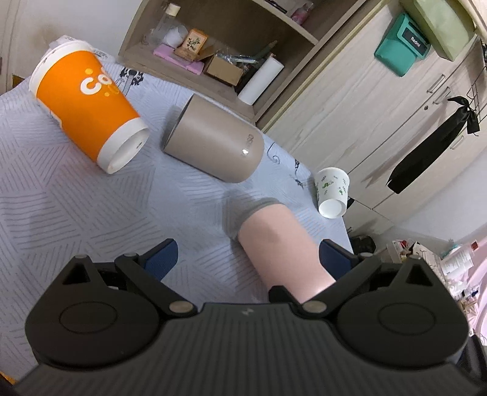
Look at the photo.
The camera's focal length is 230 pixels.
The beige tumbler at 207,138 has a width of 7.1 centimetres.
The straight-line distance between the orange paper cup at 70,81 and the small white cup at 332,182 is 41.2 centimetres.
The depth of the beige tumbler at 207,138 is 22.6 centimetres.
